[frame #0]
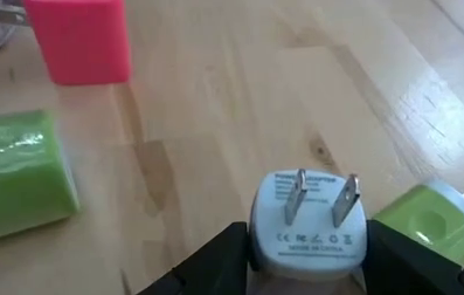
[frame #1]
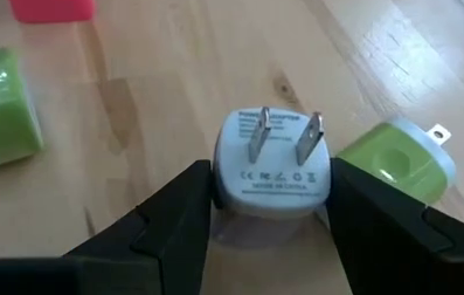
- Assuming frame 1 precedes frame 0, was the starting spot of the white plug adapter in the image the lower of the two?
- No
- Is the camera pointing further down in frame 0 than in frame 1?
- No
